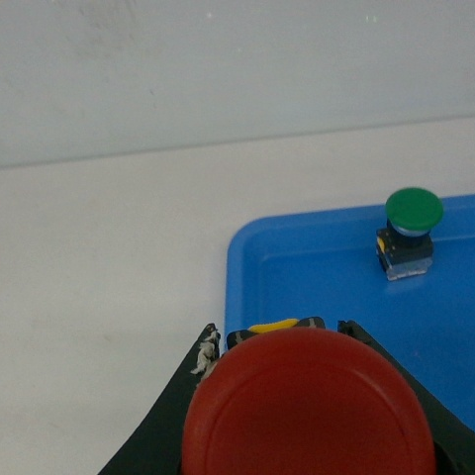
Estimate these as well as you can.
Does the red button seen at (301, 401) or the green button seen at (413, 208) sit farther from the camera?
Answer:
Farther: the green button
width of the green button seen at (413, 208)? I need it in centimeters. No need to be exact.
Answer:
Something like 4 centimeters.
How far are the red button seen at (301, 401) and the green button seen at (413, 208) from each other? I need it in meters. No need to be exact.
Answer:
0.25 meters
